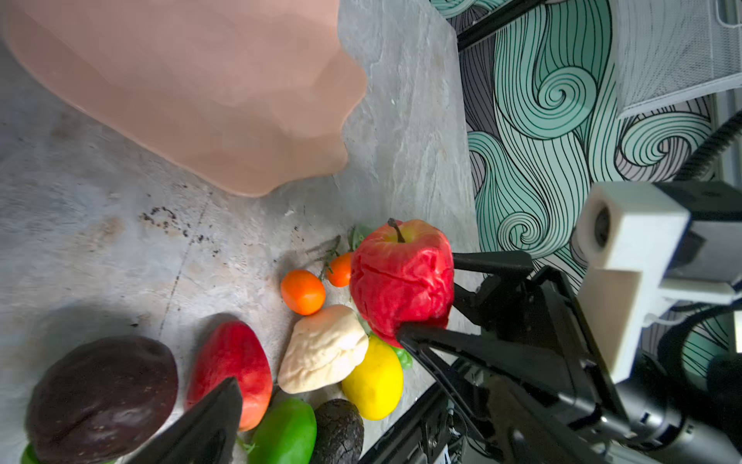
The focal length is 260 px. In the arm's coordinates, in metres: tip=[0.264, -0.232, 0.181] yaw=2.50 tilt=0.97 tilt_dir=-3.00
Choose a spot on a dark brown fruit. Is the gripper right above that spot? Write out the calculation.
Dark brown fruit: pixel (104, 395)
Going straight down, the gripper lands at: (215, 332)
Error right in the picture ~ -0.061 m
Error up in the picture ~ -0.015 m
Picture right, in the arm's axes = (cos(yaw), sin(yaw)) = (cos(2.50), sin(2.50)) = (-0.801, 0.598)
Picture up, in the arm's axes = (-sin(yaw), cos(yaw)) = (-0.598, -0.801)
Move = error right * picture right + error up * picture up = -0.061 * (-0.801, 0.598) + (-0.015) * (-0.598, -0.801) = (0.058, -0.024) m
Goal = tip + move = (0.264, -0.232) + (0.058, -0.024) = (0.322, -0.256) m
Length of the move = sqrt(0.058**2 + (-0.024)**2) = 0.063 m
Lined up (within 0.02 m)? 0.063 >= 0.02, so no
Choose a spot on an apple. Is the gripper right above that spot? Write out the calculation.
Apple: pixel (403, 258)
Going straight down, the gripper lands at: (215, 332)
Error right in the picture ~ 0.043 m
Error up in the picture ~ 0.047 m
Picture right, in the arm's axes = (cos(yaw), sin(yaw)) = (cos(2.50), sin(2.50)) = (-0.801, 0.598)
Picture up, in the arm's axes = (-sin(yaw), cos(yaw)) = (-0.598, -0.801)
Move = error right * picture right + error up * picture up = 0.043 * (-0.801, 0.598) + 0.047 * (-0.598, -0.801) = (-0.063, -0.012) m
Goal = tip + move = (0.264, -0.232) + (-0.063, -0.012) = (0.201, -0.244) m
Length of the move = sqrt((-0.063)**2 + (-0.012)**2) = 0.064 m
Lined up (within 0.02 m)? 0.064 >= 0.02, so no
